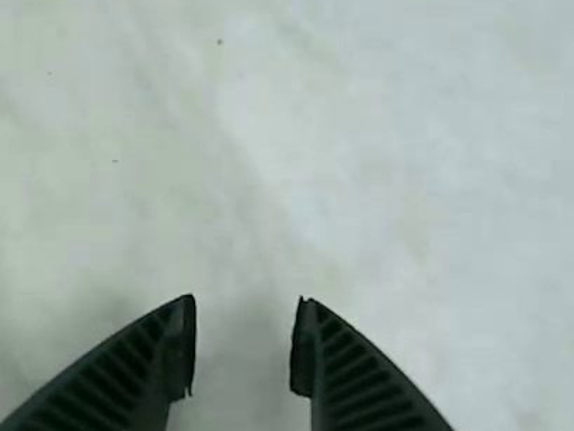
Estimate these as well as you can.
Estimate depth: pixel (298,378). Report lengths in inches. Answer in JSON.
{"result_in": 4.9}
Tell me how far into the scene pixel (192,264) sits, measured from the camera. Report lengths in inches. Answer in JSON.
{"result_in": 5.8}
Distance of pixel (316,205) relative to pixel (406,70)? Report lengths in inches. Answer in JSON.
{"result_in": 1.5}
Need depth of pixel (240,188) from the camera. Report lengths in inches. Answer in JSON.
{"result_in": 5.9}
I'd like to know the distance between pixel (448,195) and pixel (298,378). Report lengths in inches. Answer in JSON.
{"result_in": 2.3}
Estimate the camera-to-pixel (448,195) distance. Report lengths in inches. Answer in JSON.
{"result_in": 5.9}
